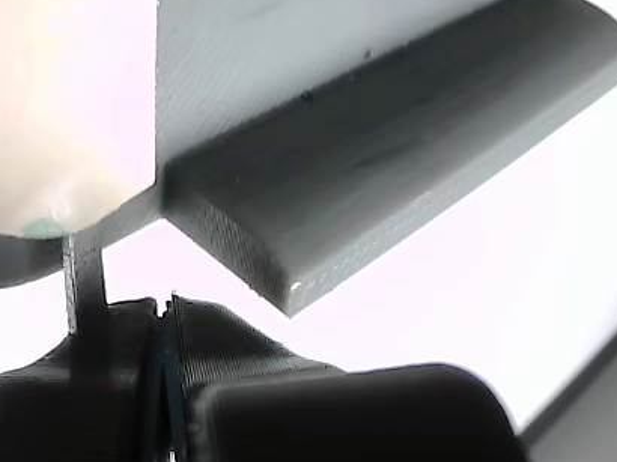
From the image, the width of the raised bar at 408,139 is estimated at 0.023 m.
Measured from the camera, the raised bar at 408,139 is 0.131 m away.
